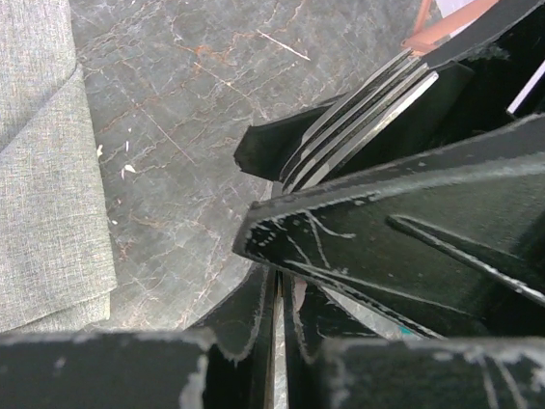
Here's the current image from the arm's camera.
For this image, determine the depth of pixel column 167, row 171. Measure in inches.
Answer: I'd say 13 in.
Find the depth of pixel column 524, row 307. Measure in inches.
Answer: I'd say 4 in.
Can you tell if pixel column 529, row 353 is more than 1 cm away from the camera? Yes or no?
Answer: Yes.
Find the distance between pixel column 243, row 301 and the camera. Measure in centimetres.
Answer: Depth: 9 cm.
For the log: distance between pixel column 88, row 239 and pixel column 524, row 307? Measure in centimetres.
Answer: approx 24 cm
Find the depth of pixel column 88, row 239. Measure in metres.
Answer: Around 0.26 m.
